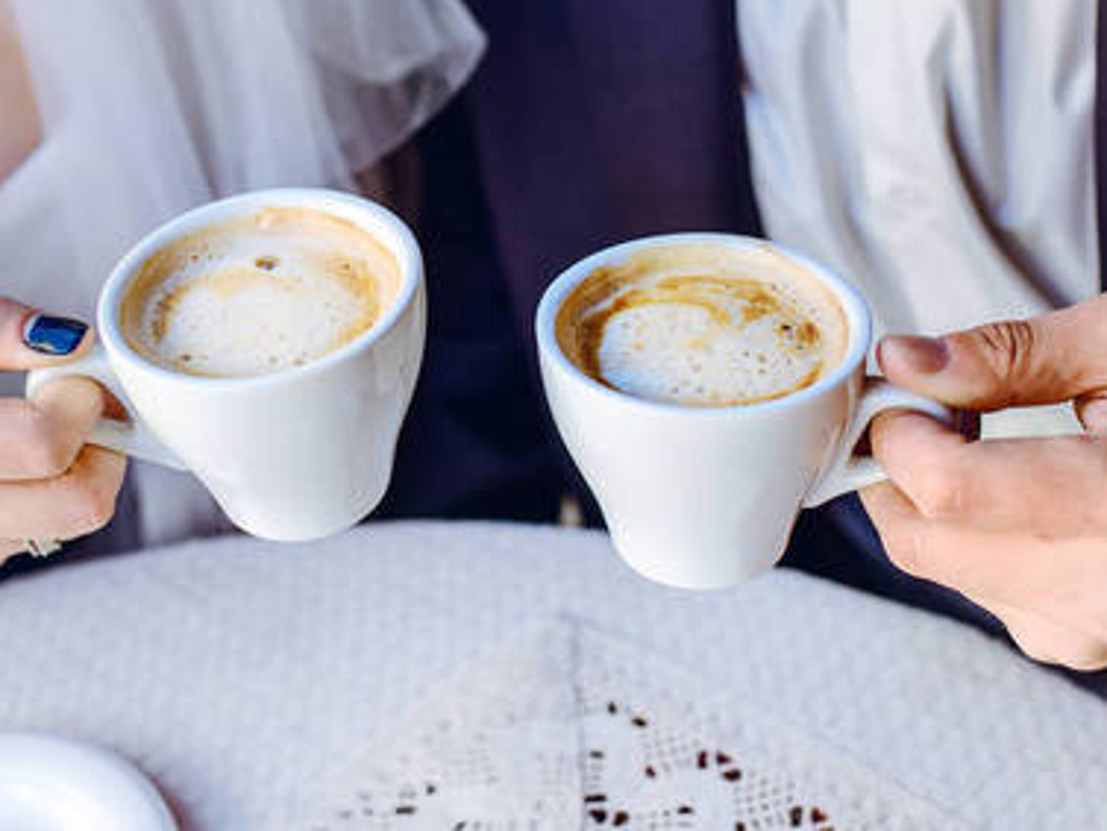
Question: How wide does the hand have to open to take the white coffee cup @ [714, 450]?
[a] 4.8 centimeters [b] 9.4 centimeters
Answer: [b]

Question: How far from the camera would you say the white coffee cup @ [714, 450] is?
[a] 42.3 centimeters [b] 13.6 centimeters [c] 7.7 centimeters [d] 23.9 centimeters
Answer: [a]

